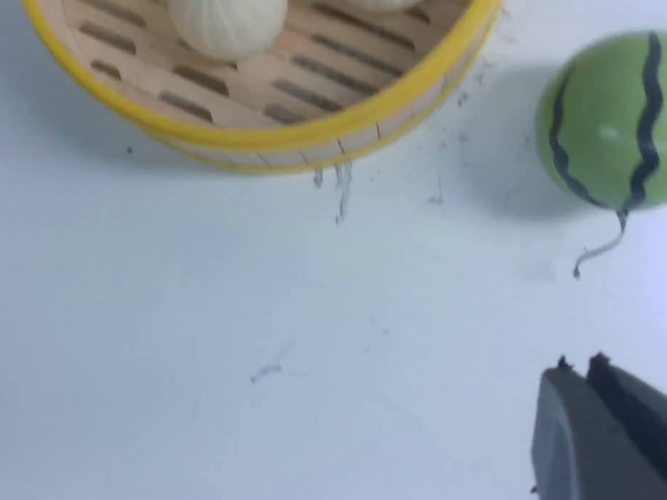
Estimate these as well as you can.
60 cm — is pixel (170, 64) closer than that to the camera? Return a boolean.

True

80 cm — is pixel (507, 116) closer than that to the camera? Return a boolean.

True

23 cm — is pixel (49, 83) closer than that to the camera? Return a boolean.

False

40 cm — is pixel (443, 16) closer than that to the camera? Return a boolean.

True

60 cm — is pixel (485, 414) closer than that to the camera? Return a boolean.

True

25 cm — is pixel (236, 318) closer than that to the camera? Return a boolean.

False

